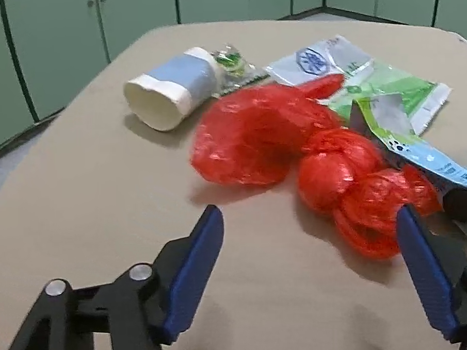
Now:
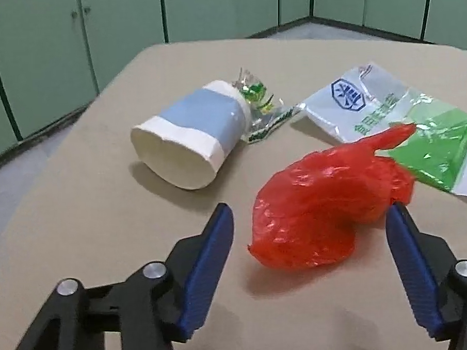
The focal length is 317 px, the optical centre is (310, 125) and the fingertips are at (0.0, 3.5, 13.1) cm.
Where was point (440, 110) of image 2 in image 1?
[397, 77]
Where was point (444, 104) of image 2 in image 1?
[404, 73]
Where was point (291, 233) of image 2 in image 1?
[225, 153]
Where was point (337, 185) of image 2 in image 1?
[261, 112]
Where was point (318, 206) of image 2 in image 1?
[249, 134]
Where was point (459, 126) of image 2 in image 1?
[412, 90]
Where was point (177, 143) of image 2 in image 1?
[155, 90]
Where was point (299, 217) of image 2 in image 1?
[232, 140]
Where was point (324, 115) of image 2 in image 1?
[288, 77]
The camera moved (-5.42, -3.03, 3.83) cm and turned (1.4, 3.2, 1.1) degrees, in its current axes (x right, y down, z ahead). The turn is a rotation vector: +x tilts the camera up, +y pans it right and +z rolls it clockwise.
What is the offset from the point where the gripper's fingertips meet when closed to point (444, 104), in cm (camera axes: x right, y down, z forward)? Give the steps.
Same point in image 1: (404, 73)
Lens distortion: too large to triangulate
Depth by eye: about 30.6 cm
Right of the camera: about 13.9 cm
Down from the camera: about -2.2 cm
From the fingertips = (right, down, depth) - fingertips = (13.9, -2.2, 30.6) - (0.0, 3.5, 13.1) = (13.9, -5.7, 17.5) cm
Between the fingers? no
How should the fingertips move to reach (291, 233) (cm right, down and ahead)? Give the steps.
Same point in image 1: (225, 153)
Lens distortion: small
With the camera's turn undone = (225, 153) rotated by (-1.4, -3.2, -1.1) degrees = (206, 163)
Parallax in x = 206 - 291 = -85 px
Pixels from centre = 206 - 310 = -104 px
Depth = (focal length * move right - pixels from centre * move ahead) / parallax = (317 * (-5.42) - (-104) * 3.83) / (-85) = (-1718.14 - (-398.32)) / (-85) = -1319.82 / (-85) = 15.5 cm
Right of the camera: about -0.9 cm
Down from the camera: about 5.5 cm
From the fingertips = (right, down, depth) - fingertips = (-0.9, 5.5, 15.5) - (0.0, 3.5, 13.1) = (-0.9, 2.0, 2.4) cm
Between the fingers? no
